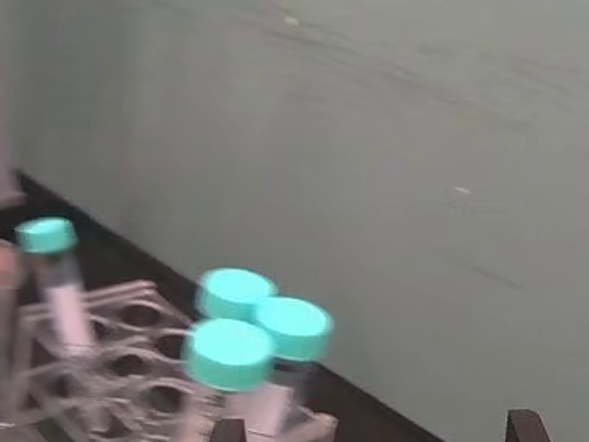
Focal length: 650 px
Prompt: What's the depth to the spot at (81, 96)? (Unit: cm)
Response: 125.1

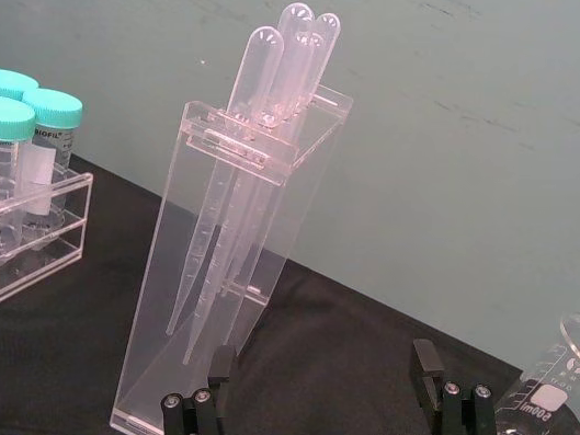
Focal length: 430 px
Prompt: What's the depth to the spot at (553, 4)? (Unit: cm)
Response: 57.5

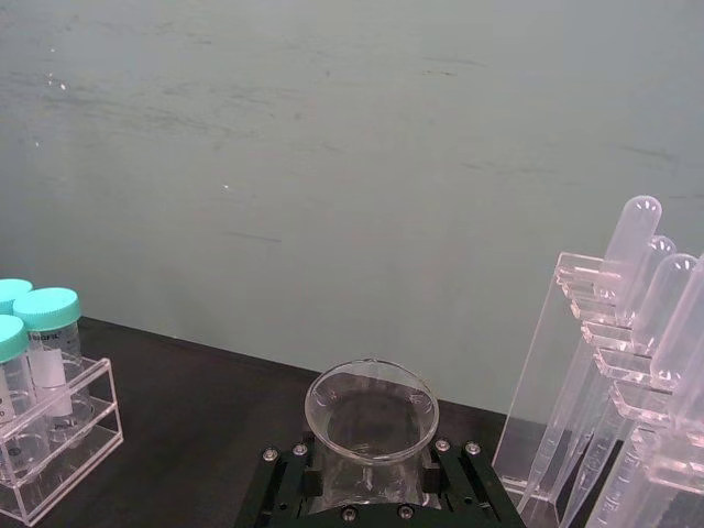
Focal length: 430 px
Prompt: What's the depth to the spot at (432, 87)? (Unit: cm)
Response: 62.2

